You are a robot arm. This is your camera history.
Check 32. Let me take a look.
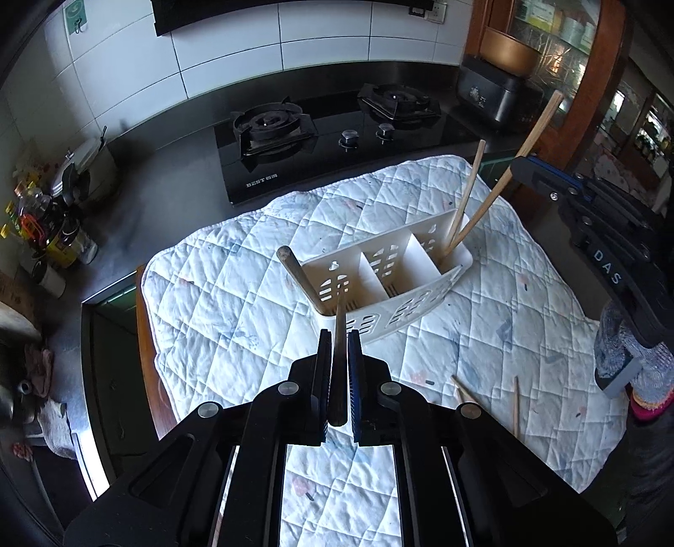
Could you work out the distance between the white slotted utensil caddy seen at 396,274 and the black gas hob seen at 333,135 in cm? ~47.9 cm
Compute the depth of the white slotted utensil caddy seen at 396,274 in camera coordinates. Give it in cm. ~32.8 cm
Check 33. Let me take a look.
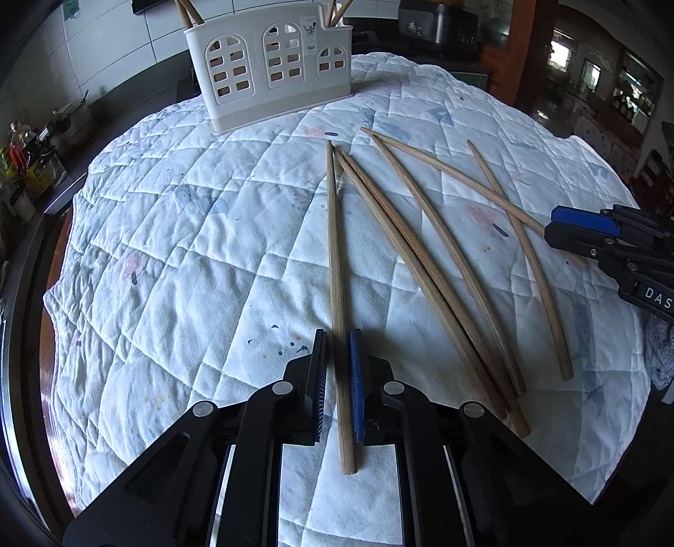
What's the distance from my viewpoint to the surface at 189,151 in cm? ~24.1 cm
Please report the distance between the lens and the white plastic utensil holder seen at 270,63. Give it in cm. ~20.9 cm
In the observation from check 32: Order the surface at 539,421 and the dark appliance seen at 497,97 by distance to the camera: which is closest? the surface at 539,421
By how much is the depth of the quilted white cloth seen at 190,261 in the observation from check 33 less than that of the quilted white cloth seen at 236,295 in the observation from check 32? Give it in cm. 21.6 cm
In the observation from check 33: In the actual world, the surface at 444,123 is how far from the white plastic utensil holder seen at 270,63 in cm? ~21.4 cm
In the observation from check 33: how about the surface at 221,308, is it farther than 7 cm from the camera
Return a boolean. true
